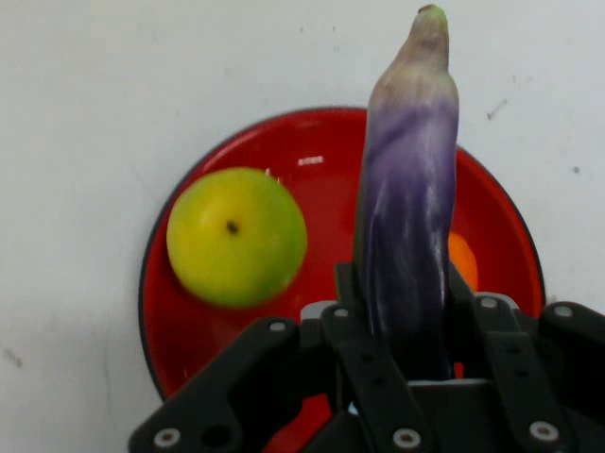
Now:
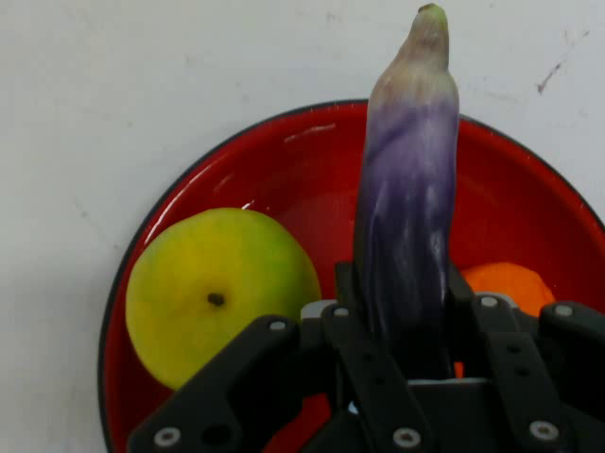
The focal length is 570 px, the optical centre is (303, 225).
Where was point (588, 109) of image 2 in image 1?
[524, 135]
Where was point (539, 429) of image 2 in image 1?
on the gripper
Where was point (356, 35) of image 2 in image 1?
[356, 63]
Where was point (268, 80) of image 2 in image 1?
[287, 88]
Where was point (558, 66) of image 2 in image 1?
[505, 101]
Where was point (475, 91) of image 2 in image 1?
hidden
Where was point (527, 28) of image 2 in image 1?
[485, 72]
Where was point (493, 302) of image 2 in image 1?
on the gripper
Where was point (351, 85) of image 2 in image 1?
[348, 98]
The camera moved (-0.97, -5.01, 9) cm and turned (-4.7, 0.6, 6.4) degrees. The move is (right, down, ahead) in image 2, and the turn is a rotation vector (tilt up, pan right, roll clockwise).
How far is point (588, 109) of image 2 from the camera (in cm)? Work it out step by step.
In image 1: (524, 135)
Lens distortion: small
Without the rotation = (524, 135) rotated by (4.7, -0.6, -6.4) degrees = (507, 63)
Shift in x = 507 − 588 = -81 px
Pixels from centre = 507 − 303 = 204 px
Depth = (focal length × move right − pixels from centre × move ahead) / shift = (570 × (-0.97) − 204 × 9) / (-81) = (-552.9 − 1836) / (-81) = -2388.9 / (-81) = 29.5 cm
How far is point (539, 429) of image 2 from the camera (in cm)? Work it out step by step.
In image 1: it moves with the camera, so can't triangulate
Depth ≈ 9.6 cm
